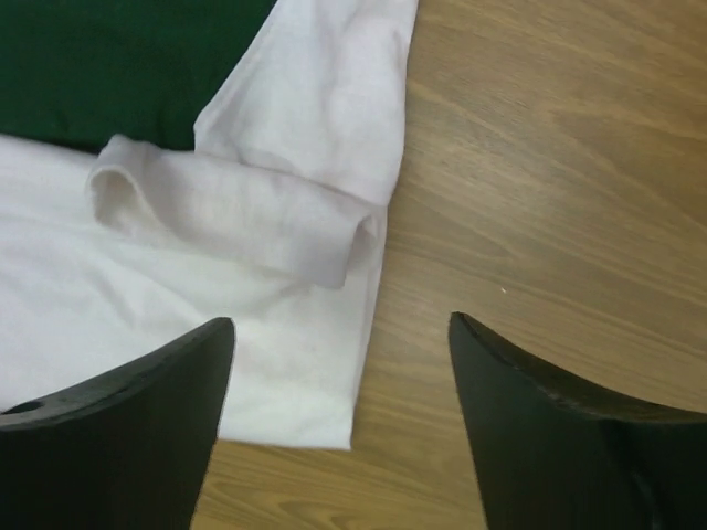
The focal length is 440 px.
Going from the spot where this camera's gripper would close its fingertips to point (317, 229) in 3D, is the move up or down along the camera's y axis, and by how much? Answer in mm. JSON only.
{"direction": "up", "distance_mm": 36}

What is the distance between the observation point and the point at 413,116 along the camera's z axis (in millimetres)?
205

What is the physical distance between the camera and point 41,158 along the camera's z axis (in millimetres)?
184

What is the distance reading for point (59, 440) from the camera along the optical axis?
0.204ft

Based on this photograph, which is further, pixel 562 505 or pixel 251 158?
pixel 251 158

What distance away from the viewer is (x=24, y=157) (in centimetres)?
18.5

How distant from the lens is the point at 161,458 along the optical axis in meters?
0.093

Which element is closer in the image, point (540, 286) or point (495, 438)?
point (495, 438)

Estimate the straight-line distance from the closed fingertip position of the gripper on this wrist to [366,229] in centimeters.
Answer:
6.7

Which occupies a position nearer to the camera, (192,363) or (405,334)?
(192,363)

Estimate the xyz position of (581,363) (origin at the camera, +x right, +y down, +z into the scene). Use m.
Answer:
(0.129, 0.055, 0.247)

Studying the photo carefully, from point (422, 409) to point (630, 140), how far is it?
17.9 centimetres

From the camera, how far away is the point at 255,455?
0.270m

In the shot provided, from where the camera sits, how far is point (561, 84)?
0.200m

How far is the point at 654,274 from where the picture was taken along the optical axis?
0.751 ft

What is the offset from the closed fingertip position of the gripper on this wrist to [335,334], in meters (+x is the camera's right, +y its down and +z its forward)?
(-0.006, 0.016, 0.083)

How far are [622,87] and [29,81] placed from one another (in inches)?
10.31

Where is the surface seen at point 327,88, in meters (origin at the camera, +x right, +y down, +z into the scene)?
(-0.012, -0.074, 0.181)

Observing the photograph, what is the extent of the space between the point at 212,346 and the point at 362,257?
101 mm

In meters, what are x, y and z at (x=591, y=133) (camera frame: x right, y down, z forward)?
(0.112, -0.064, 0.206)

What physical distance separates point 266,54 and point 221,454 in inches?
9.00

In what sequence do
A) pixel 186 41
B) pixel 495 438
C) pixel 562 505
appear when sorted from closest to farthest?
pixel 562 505 → pixel 495 438 → pixel 186 41

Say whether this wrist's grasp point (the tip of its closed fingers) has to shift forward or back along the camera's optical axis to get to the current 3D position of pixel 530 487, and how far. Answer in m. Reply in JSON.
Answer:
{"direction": "back", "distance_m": 0.068}

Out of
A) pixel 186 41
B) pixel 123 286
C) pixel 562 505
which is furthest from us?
pixel 123 286

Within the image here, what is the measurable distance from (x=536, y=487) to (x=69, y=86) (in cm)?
22.0

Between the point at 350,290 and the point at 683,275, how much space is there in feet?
0.580

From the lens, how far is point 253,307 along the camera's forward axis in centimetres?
22.8
